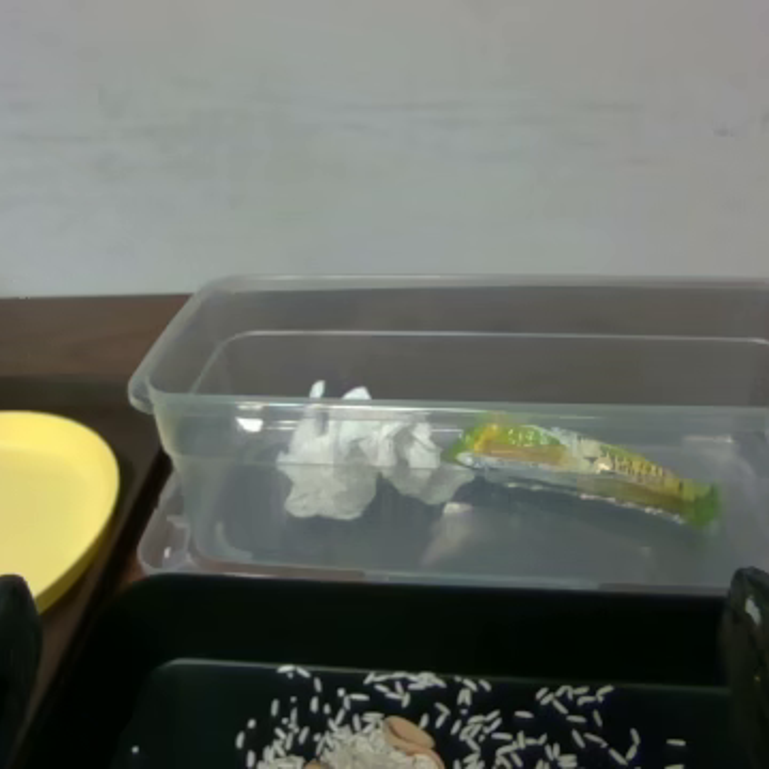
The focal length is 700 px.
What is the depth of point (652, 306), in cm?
36.4
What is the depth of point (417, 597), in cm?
26.9
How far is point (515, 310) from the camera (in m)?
0.374
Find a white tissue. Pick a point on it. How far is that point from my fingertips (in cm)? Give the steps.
Where the fingertips would meet: pixel (363, 635), depth: about 9.5 cm
White tissue: pixel (340, 449), depth: about 28.5 cm
Ahead = object depth - fingertip depth = 28.5 - 9.5 = 19.0 cm
Right of the fingertips: about -1.0 cm
Down from the fingertips: about -0.7 cm
Total distance = sqrt(ahead^2 + right^2 + down^2) = sqrt(19.0^2 + (-1.0)^2 + (-0.7)^2) = 19.0 cm
